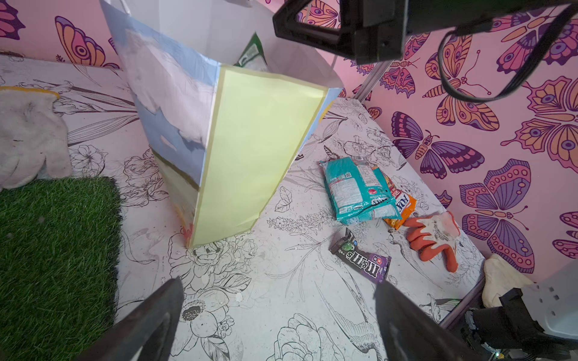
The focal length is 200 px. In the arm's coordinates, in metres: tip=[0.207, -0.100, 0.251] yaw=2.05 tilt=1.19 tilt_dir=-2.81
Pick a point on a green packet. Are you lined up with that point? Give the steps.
Green packet: at (251, 60)
Spot straight below the gripper: (210, 337)
Gap right in the image ≈ -0.027 m (as if seen from straight overhead; perspective puts the point's pixel right of the landing spot)
Gap up in the image ≈ 0.218 m
Image right, in the arm's axes = (cos(yaw), sin(yaw)) = (cos(2.05), sin(2.05)) = (-0.461, 0.887)
Image up, in the arm's axes = (-sin(yaw), cos(yaw)) = (-0.887, -0.461)
Move = gap right * image right + gap up * image up = -0.027 * (-0.461, 0.887) + 0.218 * (-0.887, -0.461) = (-0.181, -0.124) m
Goal = tip + move = (0.207, -0.100) + (-0.181, -0.124) = (0.026, -0.224) m
Length of the move = sqrt((-0.181)^2 + (-0.124)^2) = 0.219 m
Lined up (within 0.02 m)? 0.219 >= 0.02, so no
